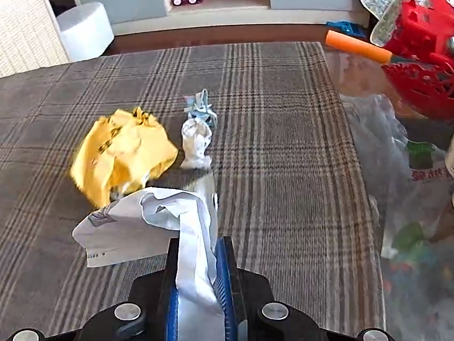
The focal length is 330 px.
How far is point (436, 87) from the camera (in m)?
0.286
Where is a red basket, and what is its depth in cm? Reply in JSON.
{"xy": [448, 80], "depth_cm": 26.7}
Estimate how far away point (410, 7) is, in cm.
33.3
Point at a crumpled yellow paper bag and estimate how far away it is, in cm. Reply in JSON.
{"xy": [125, 154], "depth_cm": 27.7}
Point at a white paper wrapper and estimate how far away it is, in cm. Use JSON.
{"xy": [154, 224], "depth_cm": 11.5}
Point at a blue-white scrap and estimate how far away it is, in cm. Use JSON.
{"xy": [200, 104], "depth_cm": 39.8}
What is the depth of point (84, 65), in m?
0.596
